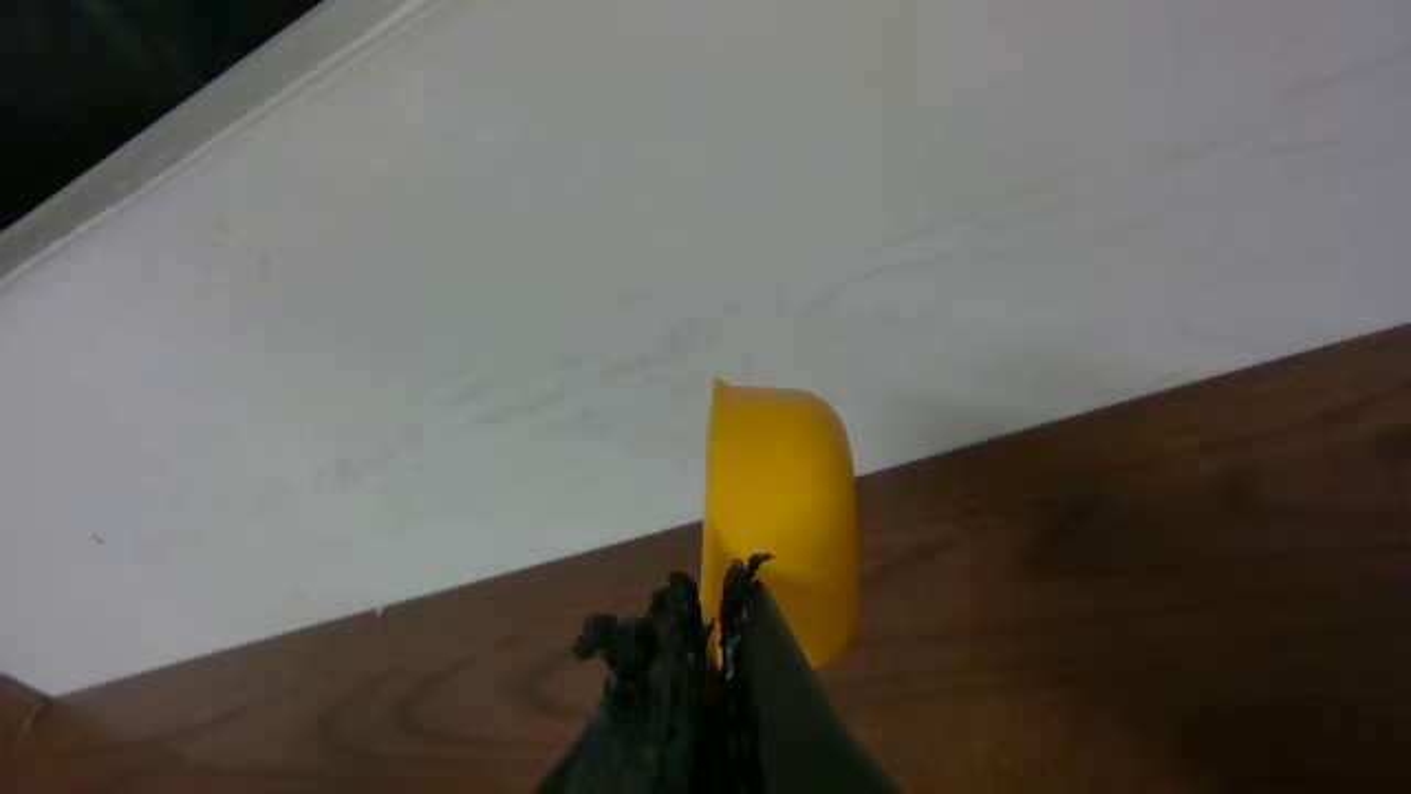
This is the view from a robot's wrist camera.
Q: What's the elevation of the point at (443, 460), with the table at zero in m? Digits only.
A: 0.129
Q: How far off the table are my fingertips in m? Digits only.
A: 0.273
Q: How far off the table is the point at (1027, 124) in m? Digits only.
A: 0.185
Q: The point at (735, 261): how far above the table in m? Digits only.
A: 0.180
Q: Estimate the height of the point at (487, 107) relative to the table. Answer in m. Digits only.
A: 0.306
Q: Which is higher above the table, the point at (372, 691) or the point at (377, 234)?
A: point at (377, 234)
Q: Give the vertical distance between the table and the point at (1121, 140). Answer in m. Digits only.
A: 0.158
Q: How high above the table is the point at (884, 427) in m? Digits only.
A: 0.036
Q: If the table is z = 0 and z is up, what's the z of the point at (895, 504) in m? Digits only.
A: 0.000
